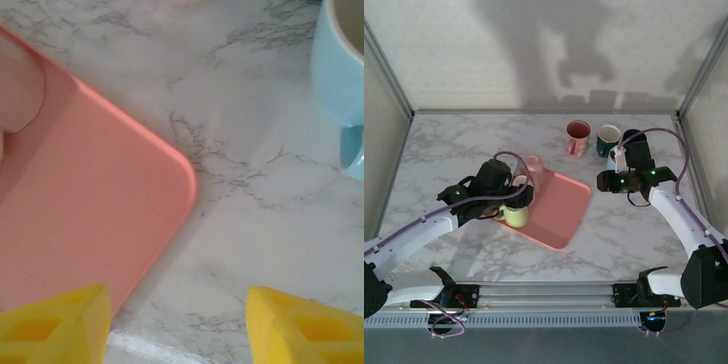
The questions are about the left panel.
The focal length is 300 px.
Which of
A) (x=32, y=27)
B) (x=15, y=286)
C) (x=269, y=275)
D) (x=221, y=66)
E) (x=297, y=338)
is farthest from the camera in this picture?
(x=32, y=27)

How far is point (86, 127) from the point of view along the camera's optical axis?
267 millimetres

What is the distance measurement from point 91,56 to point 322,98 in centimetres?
20.4

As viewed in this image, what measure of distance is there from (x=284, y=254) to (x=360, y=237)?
52 millimetres

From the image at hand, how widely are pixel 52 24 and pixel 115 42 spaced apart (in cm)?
7.7

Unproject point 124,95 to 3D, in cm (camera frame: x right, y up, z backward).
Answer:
(-5.1, 7.6, -26.4)

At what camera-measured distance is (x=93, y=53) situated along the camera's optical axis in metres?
0.28

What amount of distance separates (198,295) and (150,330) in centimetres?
4.9

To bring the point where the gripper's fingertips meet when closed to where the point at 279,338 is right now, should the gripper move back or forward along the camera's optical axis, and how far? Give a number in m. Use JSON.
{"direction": "back", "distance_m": 0.028}

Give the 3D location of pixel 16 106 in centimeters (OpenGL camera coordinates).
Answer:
(-14.6, 6.7, -26.0)

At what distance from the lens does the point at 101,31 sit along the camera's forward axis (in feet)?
0.91

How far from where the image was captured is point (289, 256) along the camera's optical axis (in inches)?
8.50

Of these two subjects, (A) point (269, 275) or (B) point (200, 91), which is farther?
(B) point (200, 91)

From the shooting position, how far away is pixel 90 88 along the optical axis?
0.855 ft

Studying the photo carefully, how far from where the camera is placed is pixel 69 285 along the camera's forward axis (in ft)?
0.83

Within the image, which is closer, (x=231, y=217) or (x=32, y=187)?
(x=231, y=217)

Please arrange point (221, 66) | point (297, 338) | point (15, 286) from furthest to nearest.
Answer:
point (15, 286)
point (221, 66)
point (297, 338)

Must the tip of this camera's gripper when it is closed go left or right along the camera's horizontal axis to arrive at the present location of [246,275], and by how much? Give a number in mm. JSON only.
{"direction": "right", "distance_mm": 49}

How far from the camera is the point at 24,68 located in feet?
0.85

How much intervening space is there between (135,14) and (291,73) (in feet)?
0.49

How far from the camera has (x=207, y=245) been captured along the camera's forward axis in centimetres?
23.1

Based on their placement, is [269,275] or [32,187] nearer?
[269,275]

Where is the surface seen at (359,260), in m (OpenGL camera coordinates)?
(0.121, -0.054, -0.205)

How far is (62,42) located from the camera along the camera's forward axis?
0.944 ft

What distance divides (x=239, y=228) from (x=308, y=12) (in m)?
0.17

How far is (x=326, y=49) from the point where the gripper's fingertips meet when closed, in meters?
0.14

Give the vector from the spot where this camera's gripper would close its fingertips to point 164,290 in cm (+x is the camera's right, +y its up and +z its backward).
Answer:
(-1.2, -4.9, -14.3)
